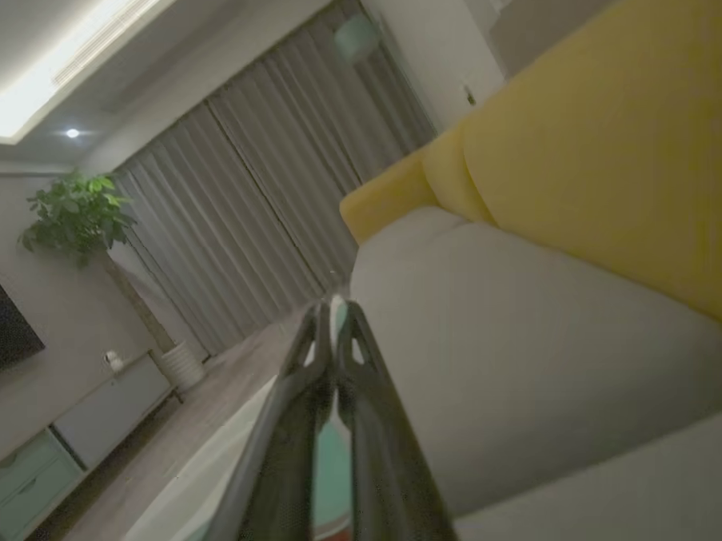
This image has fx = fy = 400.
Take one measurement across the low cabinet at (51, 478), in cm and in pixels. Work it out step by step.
Real span ≈ 33.3 cm
Edges: (24, 444), (66, 497)
Apparent span = sqrt((66 - 24)^2 + (497 - 444)^2) = 68 px
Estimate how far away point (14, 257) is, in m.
2.604
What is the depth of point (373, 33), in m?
2.760
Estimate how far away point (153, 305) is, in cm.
351.9
